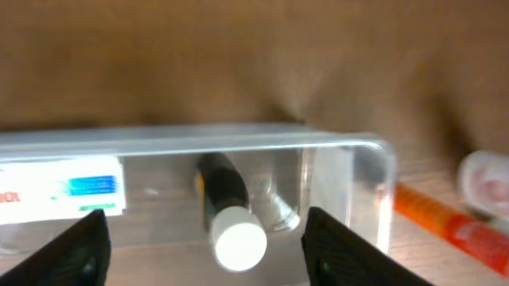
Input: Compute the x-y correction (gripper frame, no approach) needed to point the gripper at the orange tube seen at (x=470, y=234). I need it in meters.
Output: right 0.198 meters, down 0.111 meters
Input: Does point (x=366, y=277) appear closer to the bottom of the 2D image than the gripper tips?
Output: yes
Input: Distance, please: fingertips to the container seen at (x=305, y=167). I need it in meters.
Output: 0.229 meters
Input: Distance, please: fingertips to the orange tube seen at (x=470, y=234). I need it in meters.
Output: 0.247 meters
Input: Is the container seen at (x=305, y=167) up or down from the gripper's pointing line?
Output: down
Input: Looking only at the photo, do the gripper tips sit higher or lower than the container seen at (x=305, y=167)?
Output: lower
